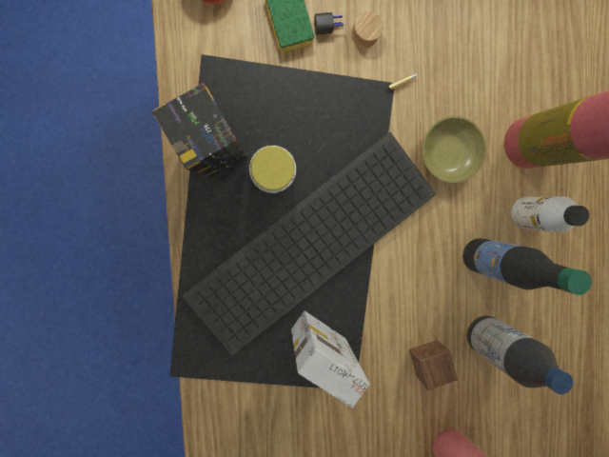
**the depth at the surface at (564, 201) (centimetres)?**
Somewhere near 60.9 cm.

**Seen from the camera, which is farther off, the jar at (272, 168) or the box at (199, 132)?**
The jar, I'd say.

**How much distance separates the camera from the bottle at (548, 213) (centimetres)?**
Somewhere near 61.4 cm.

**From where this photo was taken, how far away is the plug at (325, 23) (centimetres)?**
About 62.8 cm from the camera.

